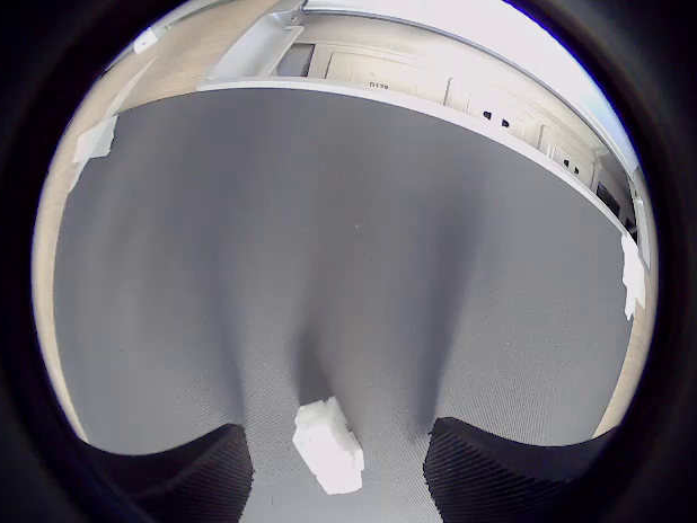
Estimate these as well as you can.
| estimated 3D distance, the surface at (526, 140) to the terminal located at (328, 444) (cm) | 24 |
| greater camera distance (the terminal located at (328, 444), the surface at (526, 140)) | surface at (526, 140) |
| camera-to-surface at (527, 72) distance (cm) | 13 |
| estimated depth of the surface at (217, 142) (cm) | 10 |
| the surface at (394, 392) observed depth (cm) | 9 |
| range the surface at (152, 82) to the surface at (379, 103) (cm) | 14 |
